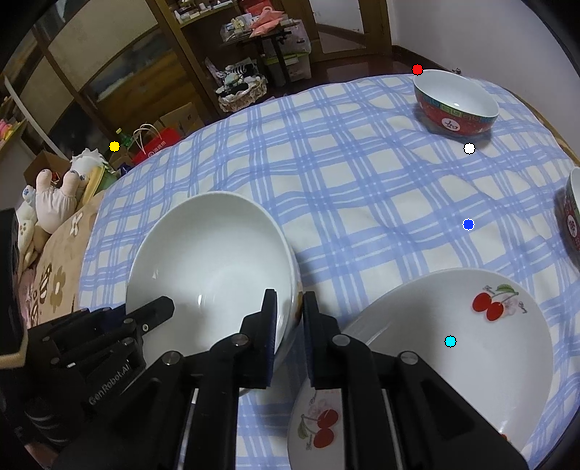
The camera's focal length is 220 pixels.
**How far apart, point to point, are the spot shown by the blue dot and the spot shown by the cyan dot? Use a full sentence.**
The spot shown by the cyan dot lies at a distance from the spot shown by the blue dot of about 9.4 centimetres.

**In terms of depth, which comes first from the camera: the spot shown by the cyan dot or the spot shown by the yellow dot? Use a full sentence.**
Of the spot shown by the cyan dot and the spot shown by the yellow dot, the one in front from the camera's view is the spot shown by the cyan dot.

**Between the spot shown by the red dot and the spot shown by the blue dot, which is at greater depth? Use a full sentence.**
Of the spot shown by the red dot and the spot shown by the blue dot, the one sitting further away is the spot shown by the red dot.

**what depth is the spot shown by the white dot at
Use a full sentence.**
The camera is separated from the spot shown by the white dot by 17.3 centimetres.

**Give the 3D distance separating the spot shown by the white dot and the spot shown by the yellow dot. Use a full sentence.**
In the real scene, the spot shown by the white dot and the spot shown by the yellow dot are separated by 173.2 centimetres, point to point.

